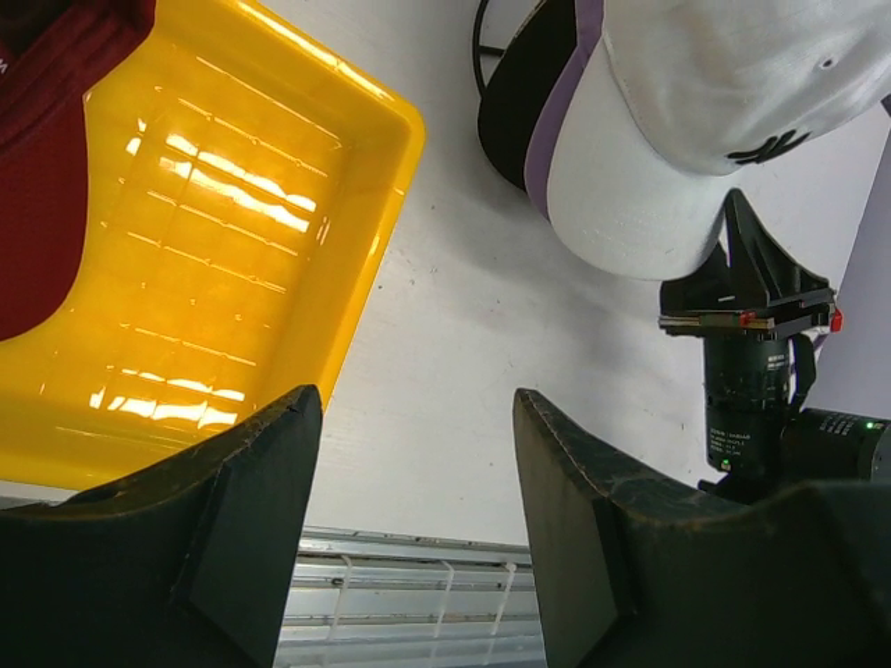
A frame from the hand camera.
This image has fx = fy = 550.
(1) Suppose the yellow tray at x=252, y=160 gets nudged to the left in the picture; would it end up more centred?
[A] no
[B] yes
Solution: A
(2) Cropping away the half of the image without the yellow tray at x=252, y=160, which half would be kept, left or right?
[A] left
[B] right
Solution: A
